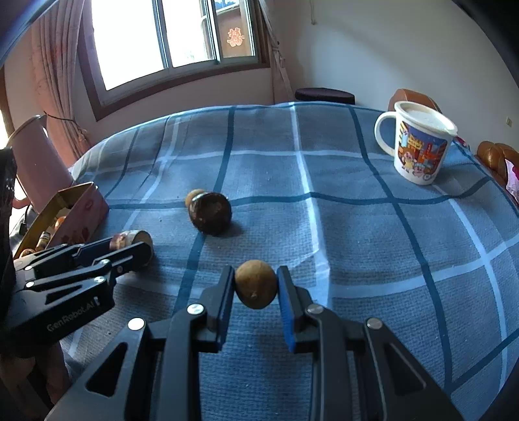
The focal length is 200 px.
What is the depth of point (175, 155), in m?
0.30
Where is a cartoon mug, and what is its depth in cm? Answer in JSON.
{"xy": [418, 161], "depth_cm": 18.2}
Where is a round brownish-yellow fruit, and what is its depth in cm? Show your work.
Position in the image: (255, 278)
Edges: (256, 259), (256, 309)
Span in pixels = 309 - 259 = 50 px
Physical span ~ 2.9 cm
Distance from the camera = focal length * physical span / span in pixels = 200 * 2.9 / 50 = 11.6 cm
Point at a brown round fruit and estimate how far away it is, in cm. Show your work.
Position in the image: (210, 209)
Edges: (195, 227), (225, 197)
Span in pixels = sqrt((225 - 195)**2 + (227 - 197)**2) = 42 px
Physical span ~ 3.9 cm
Distance from the camera = focal length * physical span / span in pixels = 200 * 3.9 / 42 = 18.6 cm
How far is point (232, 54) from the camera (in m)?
1.45
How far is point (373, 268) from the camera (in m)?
0.14
